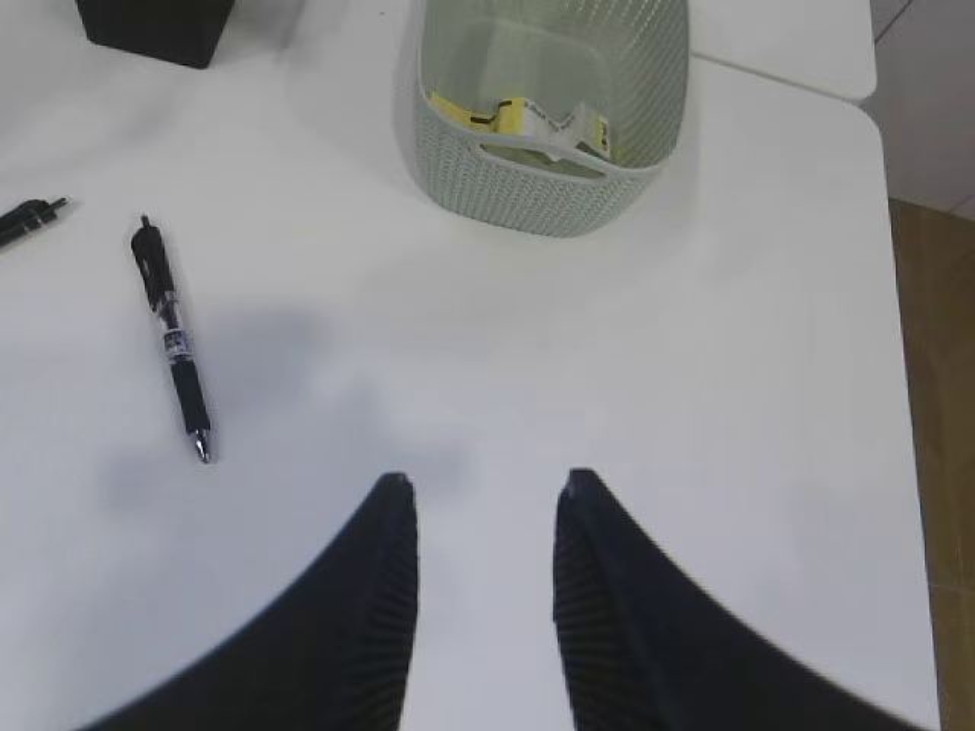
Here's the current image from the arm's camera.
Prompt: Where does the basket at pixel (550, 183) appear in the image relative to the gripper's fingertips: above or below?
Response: Above.

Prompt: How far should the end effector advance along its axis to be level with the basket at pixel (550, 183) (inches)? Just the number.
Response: 11.9

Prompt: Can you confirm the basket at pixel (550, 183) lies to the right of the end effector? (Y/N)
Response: Y.

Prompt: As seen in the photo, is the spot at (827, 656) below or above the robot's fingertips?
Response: Below.

